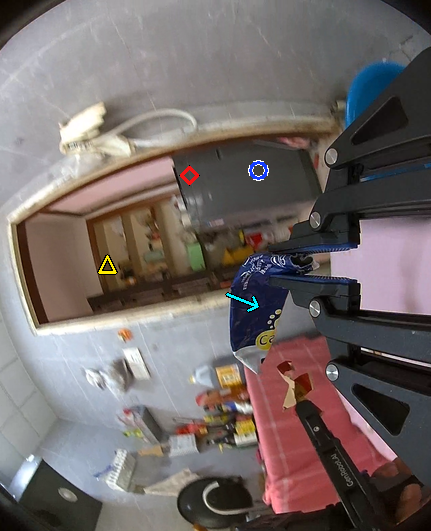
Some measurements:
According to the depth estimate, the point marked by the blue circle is one hundred eleven centimetres from the camera.
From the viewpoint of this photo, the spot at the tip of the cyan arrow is fifteen centimetres away.
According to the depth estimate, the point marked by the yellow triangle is two hundred eleven centimetres from the camera.
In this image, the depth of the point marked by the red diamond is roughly one hundred twelve centimetres.
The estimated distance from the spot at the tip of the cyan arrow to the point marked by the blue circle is one hundred fifteen centimetres.
